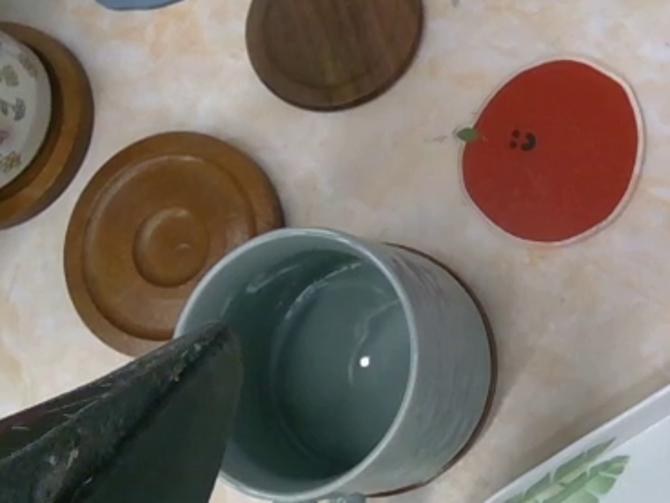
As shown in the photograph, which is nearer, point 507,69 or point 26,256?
point 507,69

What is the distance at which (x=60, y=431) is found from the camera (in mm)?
99

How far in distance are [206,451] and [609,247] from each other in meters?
0.24

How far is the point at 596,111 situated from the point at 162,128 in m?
0.21

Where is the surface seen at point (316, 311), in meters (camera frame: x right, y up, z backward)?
(-0.006, -0.027, -0.362)

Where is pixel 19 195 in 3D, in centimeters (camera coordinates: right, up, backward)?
(-15.2, 2.8, -42.5)

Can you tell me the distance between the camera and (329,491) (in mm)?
255

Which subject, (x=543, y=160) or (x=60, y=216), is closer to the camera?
(x=543, y=160)

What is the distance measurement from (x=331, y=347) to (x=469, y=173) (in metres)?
0.10

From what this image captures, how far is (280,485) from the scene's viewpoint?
276mm

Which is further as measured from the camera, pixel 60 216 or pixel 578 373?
pixel 60 216

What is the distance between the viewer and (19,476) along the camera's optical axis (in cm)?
8.8

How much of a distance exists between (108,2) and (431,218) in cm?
21.3

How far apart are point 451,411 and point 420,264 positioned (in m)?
0.06

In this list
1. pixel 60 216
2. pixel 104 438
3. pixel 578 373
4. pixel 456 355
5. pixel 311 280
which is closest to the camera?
pixel 104 438

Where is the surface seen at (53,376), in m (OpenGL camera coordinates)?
(-0.132, -0.060, -0.414)

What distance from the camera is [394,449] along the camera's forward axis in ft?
0.85

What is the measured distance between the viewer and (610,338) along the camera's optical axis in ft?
1.06

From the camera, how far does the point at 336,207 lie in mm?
376

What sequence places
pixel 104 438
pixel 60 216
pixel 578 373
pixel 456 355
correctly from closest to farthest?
1. pixel 104 438
2. pixel 456 355
3. pixel 578 373
4. pixel 60 216

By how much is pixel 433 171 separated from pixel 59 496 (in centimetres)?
28.5

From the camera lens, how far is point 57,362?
1.358 ft

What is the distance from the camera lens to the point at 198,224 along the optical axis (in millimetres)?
391
